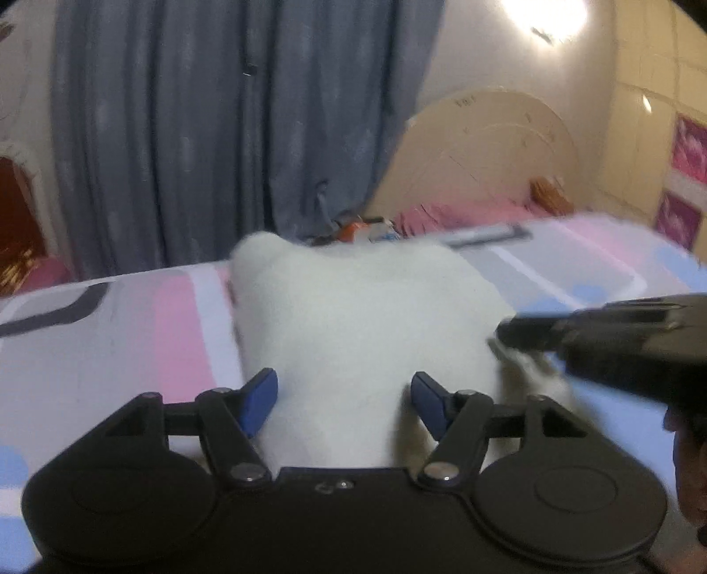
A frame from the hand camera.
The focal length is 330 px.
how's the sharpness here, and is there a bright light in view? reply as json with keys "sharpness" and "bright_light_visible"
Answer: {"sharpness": "blurry", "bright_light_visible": true}
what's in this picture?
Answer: a black gripper with blue tips is in front of a pale, whitish cloth item on a bed with a colourful patterned sheet, with curtains and a rounded headboard behind.
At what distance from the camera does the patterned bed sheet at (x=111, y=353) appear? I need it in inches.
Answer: 7.4 inches.
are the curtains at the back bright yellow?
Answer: no, they're blue-grey
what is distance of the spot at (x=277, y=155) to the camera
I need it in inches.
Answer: It's about 39.4 inches away.
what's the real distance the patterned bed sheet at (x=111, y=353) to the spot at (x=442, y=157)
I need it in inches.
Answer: Best guess: 57.1 inches.
